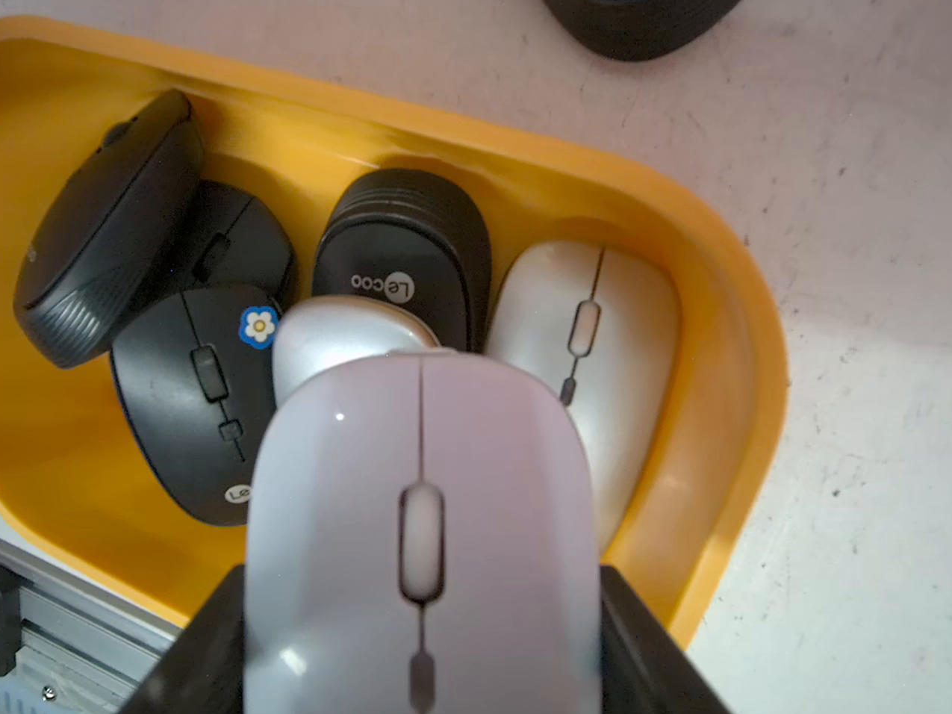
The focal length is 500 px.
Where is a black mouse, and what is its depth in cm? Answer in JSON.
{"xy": [190, 358], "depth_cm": 16.4}
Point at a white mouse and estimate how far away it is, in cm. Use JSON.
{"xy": [424, 592], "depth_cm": 7.9}
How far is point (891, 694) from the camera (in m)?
0.174
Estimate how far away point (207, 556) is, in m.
0.185
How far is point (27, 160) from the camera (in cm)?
17.2
